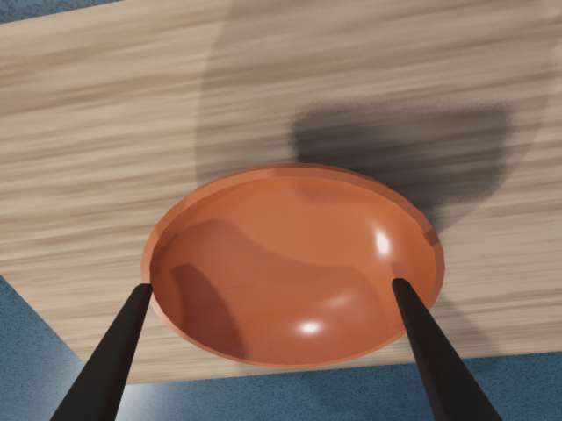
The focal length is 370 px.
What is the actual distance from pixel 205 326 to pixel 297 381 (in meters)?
0.105

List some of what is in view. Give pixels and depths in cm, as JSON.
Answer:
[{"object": "bowl", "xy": [290, 265], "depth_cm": 16.0}]

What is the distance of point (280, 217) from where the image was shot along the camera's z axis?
0.471ft

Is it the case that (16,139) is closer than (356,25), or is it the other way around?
(356,25)

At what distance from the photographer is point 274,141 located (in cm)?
12.7

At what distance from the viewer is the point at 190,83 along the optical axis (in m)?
0.115

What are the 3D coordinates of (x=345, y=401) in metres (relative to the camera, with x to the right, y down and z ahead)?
(0.044, 0.131, 0.253)

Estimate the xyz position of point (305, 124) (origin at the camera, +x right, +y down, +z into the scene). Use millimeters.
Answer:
(8, -29, 123)

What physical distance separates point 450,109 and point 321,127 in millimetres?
42

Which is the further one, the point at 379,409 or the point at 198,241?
the point at 379,409

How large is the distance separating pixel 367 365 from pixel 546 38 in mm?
184

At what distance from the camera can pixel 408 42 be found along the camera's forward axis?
0.107 m

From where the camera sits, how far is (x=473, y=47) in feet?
0.354

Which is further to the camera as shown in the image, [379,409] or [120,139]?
[379,409]

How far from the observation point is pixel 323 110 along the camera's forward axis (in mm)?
120

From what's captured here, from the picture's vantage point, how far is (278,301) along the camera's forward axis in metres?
0.173

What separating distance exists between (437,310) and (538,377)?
0.108 m

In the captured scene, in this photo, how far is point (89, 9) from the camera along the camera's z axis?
0.335ft
